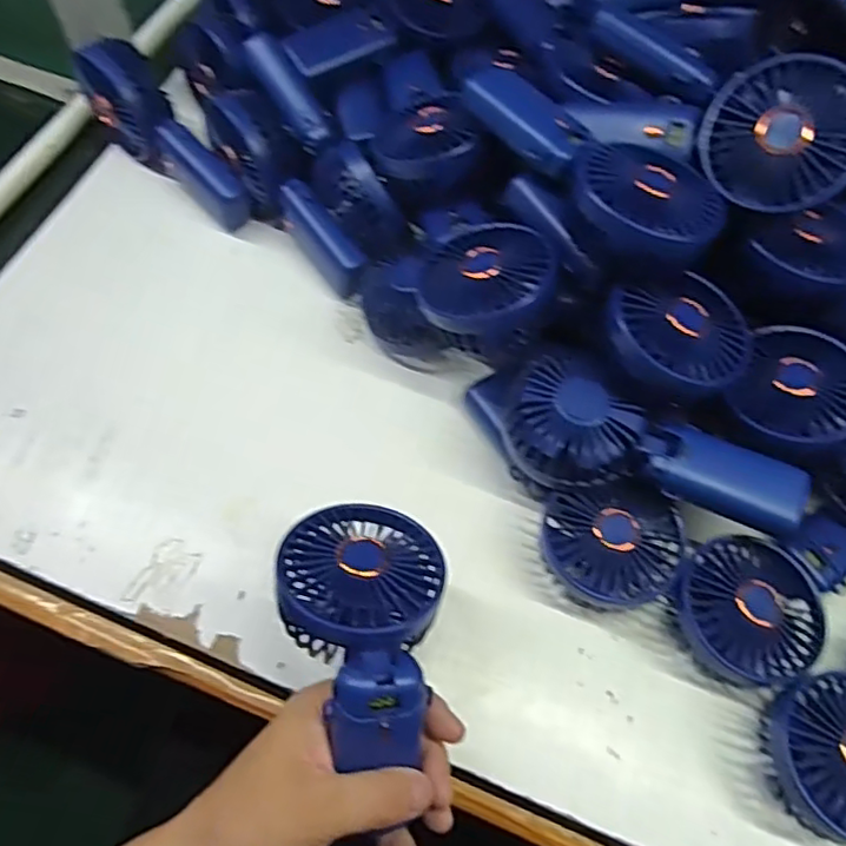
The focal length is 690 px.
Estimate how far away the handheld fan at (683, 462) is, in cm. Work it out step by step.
Endpoints: (509, 390), (791, 531)
Real size: about 19.0 cm
Size in pixels = sqrt((791 - 509)^2 + (531 - 390)^2) = 315 px
Distance from the camera = focal length * real size / size in pixels = 690 * 19.0 / 315 = 41.6 cm
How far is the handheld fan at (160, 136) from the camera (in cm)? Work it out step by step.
Endpoints: (90, 43), (234, 232)
Real size: about 19.1 cm
Size in pixels = sqrt((234 - 90)^2 + (232 - 43)^2) = 238 px
Distance from the camera = focal length * real size / size in pixels = 690 * 19.1 / 238 = 55.4 cm
